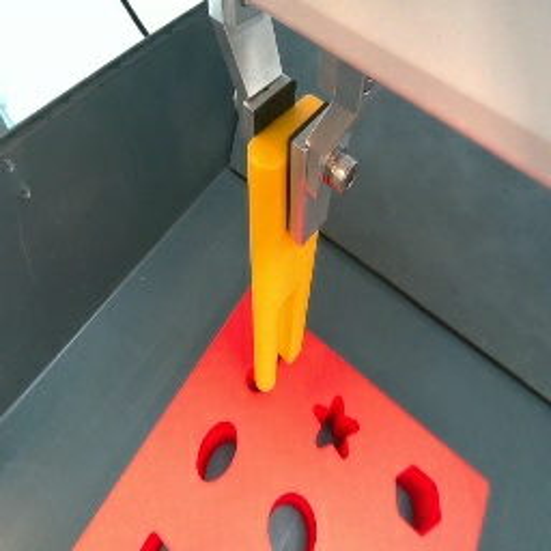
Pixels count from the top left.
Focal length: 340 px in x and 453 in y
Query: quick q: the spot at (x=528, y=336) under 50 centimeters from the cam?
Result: yes
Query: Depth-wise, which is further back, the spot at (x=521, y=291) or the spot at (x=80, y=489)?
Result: the spot at (x=521, y=291)
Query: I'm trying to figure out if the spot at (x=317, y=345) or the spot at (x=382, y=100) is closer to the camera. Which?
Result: the spot at (x=317, y=345)
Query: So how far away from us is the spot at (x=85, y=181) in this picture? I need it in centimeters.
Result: about 32.1 centimeters
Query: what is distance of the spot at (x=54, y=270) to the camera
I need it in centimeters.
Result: about 31.9 centimeters
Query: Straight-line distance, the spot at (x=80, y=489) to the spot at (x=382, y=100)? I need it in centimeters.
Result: about 41.7 centimeters
